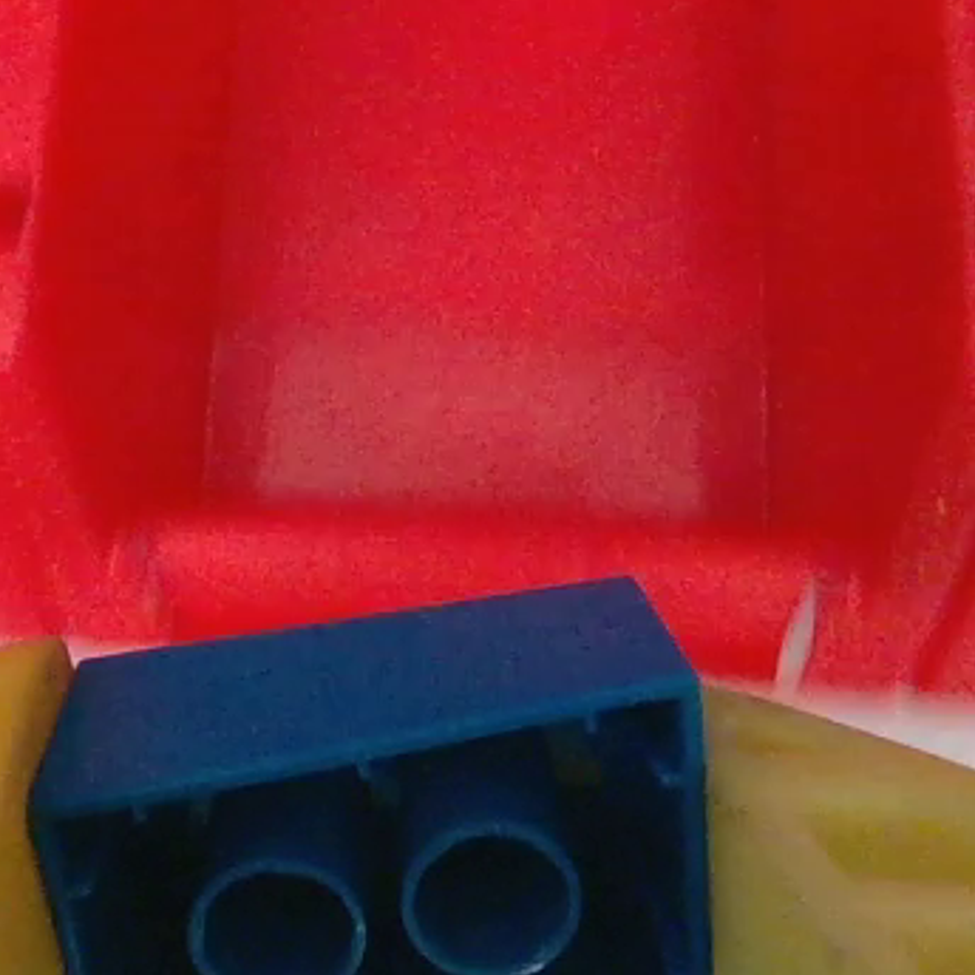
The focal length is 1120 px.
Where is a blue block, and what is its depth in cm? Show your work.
Position in the image: (435, 809)
Endpoints: (32, 795), (704, 795)
Apparent size = 704 - 32 = 672 px
Actual size ≈ 4.4 cm
Depth = focal length · actual size / apparent size = 1120 · 4.4 / 672 = 7.3 cm
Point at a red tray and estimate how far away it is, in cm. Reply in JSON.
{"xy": [528, 114], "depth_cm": 20.2}
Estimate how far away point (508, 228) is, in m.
0.199
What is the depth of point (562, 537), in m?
0.150
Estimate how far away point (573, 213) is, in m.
0.198
